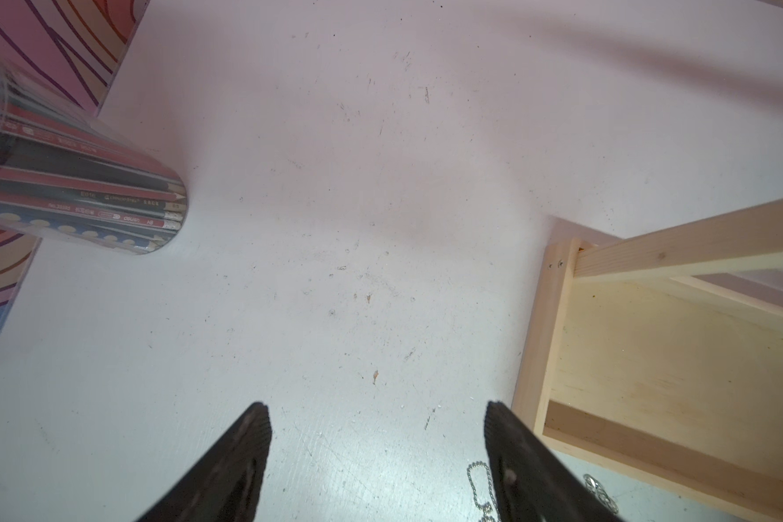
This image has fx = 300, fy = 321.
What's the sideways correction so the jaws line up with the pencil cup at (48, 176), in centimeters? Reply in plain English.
Taken left-right from the claw, the pencil cup at (48, 176) is located 18.5 cm to the left.

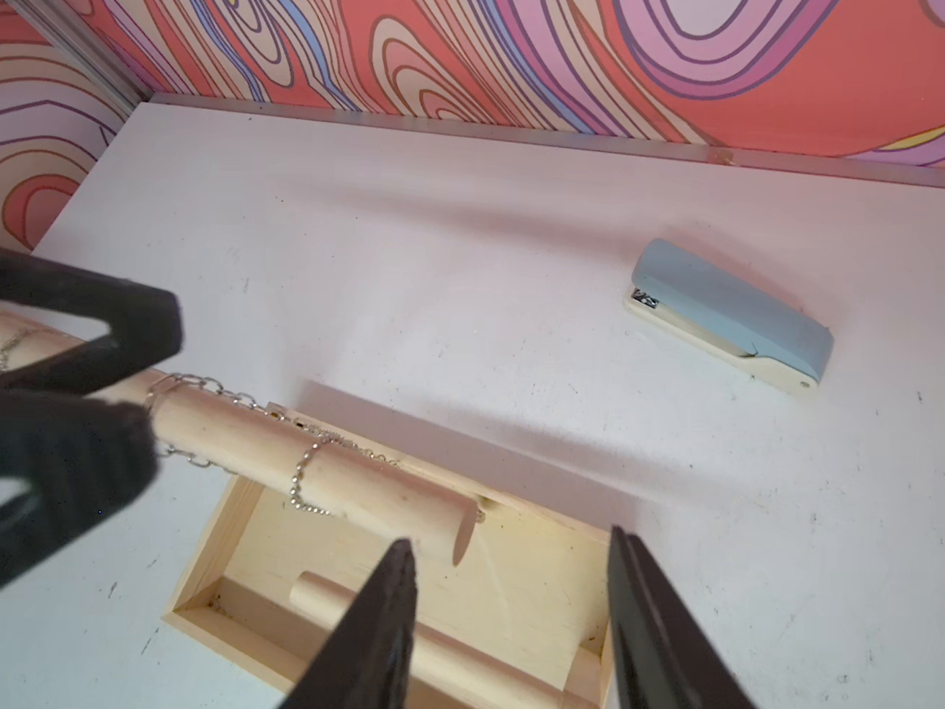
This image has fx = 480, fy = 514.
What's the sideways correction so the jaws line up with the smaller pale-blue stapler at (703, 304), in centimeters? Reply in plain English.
Taken left-right from the claw, the smaller pale-blue stapler at (703, 304) is located 13.0 cm to the right.

